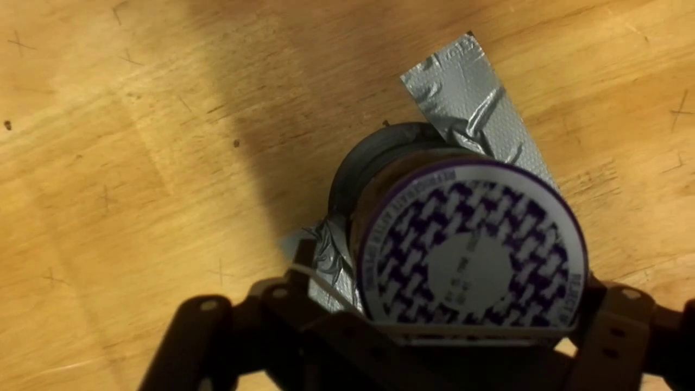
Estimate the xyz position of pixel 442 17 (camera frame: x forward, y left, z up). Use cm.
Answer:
(23.0, -5.4, 10.4)

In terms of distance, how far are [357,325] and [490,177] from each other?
0.06m

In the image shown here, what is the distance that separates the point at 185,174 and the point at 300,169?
0.235ft

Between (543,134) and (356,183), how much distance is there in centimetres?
11.5

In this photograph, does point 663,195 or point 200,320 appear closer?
point 200,320

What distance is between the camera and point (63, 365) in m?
0.27

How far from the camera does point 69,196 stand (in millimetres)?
251

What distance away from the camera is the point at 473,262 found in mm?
123

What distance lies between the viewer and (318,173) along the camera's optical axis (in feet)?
0.80

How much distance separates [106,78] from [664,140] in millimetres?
336

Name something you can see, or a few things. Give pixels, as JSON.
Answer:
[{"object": "thin pale rubber band", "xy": [329, 288]}]

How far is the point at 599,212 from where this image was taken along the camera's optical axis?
242 mm

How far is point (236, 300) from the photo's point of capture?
0.841 feet

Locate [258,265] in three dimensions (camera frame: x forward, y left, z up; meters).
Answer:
(0.253, 0.058, -0.043)

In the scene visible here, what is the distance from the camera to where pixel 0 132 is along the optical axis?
0.25 metres

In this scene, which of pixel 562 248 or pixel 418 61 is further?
pixel 418 61

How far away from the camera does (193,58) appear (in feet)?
0.78
